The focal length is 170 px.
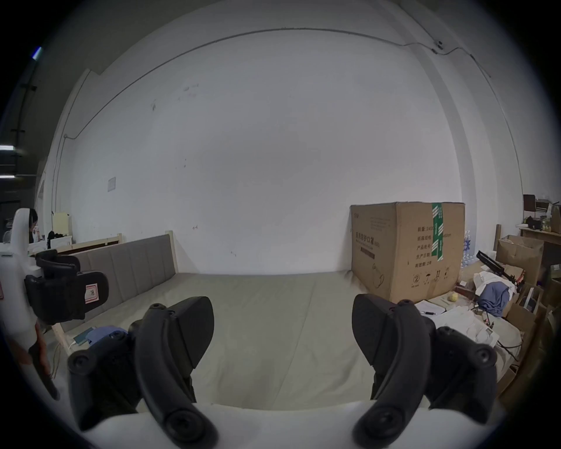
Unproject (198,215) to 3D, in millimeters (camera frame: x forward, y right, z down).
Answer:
(1280, -684, -75)

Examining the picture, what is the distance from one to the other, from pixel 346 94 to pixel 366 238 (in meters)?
1.24

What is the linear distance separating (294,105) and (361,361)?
5.315ft

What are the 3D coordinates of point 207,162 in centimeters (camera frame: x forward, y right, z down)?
(124.2, -60.3, -51.8)

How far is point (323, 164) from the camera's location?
46.25 inches

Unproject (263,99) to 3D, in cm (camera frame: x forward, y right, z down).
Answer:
(116.1, -14.4, -107.0)

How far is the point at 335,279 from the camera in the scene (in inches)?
41.23

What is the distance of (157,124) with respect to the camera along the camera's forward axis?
125.8 centimetres

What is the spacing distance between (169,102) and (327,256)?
223.8 centimetres

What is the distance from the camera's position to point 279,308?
29.52 inches

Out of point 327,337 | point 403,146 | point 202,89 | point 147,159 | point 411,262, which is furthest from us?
point 147,159

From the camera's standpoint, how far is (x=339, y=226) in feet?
3.94

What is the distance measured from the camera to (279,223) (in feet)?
4.05

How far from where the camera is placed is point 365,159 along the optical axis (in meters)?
1.14

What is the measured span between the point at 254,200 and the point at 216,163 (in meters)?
0.45

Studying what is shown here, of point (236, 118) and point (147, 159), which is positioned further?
point (147, 159)

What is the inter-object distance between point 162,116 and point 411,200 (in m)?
2.58

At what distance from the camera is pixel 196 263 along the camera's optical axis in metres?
1.31

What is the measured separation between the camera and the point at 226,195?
1.25 metres

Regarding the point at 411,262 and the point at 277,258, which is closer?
the point at 411,262

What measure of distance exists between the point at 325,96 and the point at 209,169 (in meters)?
1.17

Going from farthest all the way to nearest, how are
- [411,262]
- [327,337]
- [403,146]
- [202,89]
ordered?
[202,89], [403,146], [411,262], [327,337]

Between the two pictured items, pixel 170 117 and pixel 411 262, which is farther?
pixel 170 117
